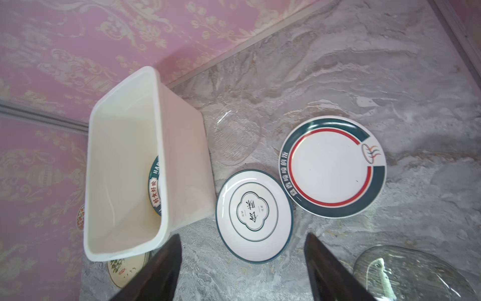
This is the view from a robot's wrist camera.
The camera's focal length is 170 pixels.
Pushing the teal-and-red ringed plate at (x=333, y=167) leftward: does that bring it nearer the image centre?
yes
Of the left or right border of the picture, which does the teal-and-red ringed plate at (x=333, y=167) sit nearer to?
right
